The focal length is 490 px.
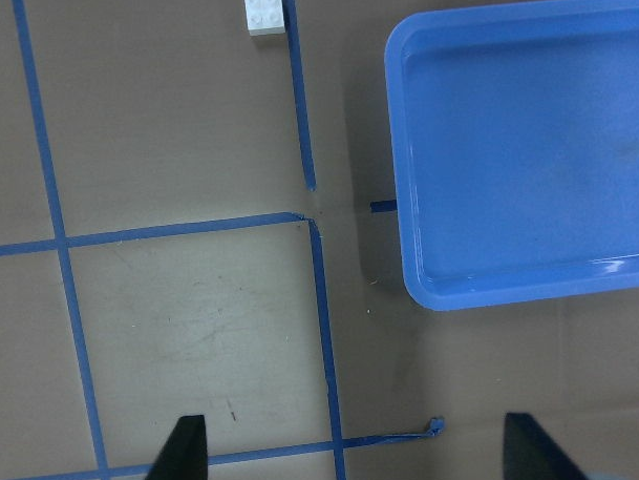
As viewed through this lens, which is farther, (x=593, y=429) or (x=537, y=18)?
(x=593, y=429)

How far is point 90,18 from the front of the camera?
1.407 ft

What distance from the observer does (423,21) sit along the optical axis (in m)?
0.405

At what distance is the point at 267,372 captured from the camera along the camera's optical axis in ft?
1.556

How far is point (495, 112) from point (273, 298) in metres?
0.273

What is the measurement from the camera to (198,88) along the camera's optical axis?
0.440 meters

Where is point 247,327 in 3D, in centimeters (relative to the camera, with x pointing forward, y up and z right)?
(46.8, -8.4, -7.0)

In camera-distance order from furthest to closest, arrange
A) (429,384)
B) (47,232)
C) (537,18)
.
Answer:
(429,384)
(47,232)
(537,18)

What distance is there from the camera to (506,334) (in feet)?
1.574

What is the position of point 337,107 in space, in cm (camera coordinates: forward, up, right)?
(44.6, 12.2, 1.6)

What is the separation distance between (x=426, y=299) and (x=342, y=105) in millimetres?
191

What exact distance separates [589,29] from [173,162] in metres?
0.402

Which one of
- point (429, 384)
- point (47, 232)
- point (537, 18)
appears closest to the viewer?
point (537, 18)

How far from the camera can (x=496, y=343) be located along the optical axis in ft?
1.577

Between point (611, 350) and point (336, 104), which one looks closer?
point (336, 104)

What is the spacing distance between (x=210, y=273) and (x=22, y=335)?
0.188 meters

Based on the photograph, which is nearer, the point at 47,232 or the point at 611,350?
the point at 47,232

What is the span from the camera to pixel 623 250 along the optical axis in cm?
46.7

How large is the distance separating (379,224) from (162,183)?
20.6 cm

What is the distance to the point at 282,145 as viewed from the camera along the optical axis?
449 millimetres

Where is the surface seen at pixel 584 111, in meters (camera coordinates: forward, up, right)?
(0.455, 0.120, 0.249)

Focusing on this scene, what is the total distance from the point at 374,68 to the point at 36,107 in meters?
0.306

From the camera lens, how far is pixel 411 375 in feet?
1.578
